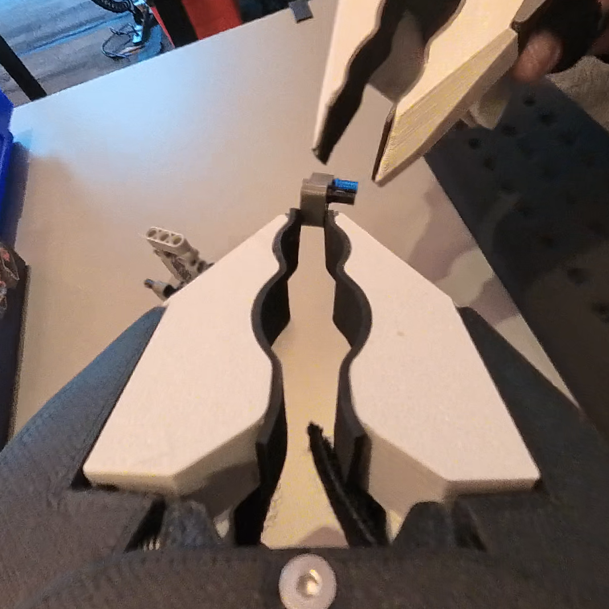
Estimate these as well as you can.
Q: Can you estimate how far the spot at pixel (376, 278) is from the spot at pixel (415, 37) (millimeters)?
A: 138 millimeters
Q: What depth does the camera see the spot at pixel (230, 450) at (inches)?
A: 2.7 inches
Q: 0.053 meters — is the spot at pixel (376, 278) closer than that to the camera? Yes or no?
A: No
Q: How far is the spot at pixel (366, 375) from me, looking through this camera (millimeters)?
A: 80 millimeters
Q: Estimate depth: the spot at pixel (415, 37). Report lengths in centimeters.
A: 18.4 centimeters
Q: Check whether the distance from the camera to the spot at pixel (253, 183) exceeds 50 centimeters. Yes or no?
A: No
